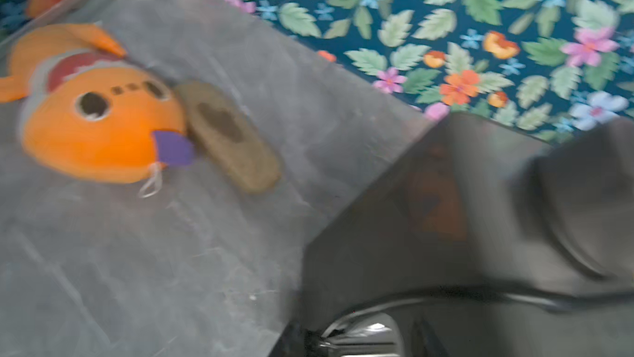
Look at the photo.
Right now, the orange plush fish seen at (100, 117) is 28.3 cm from the gripper tips.
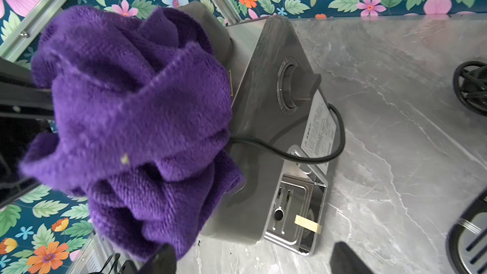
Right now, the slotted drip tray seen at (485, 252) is 31.6 cm from the gripper tips.
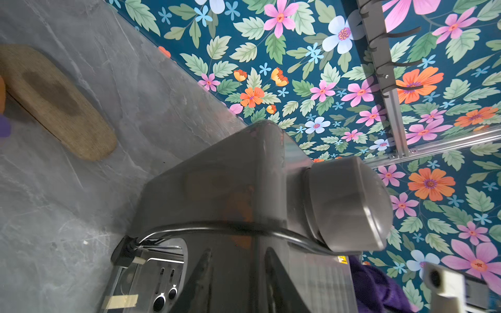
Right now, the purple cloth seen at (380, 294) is 24.6 cm from the gripper tips.
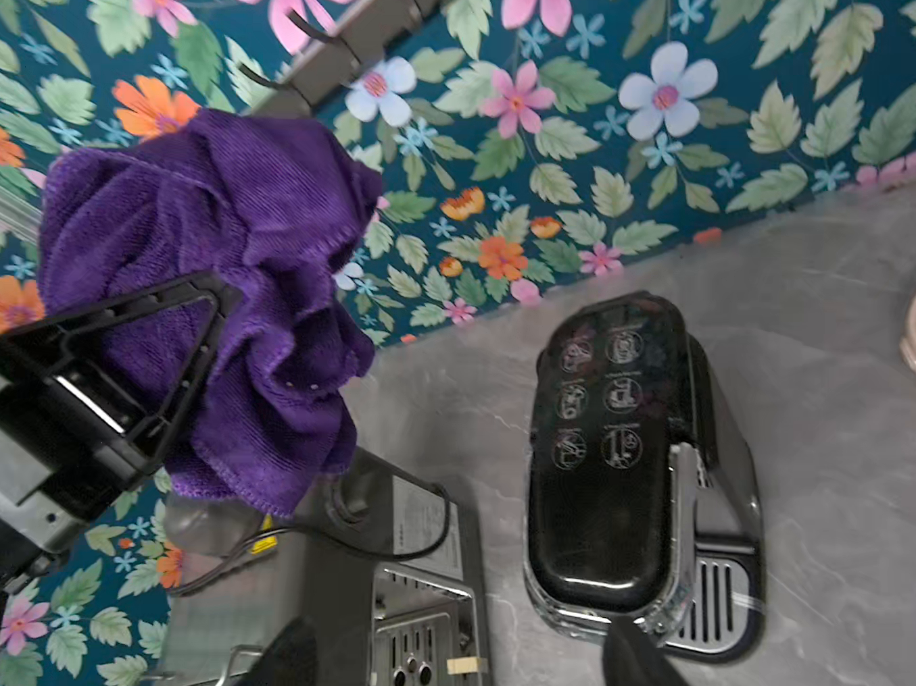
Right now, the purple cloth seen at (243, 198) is 16.2 cm from the gripper tips.
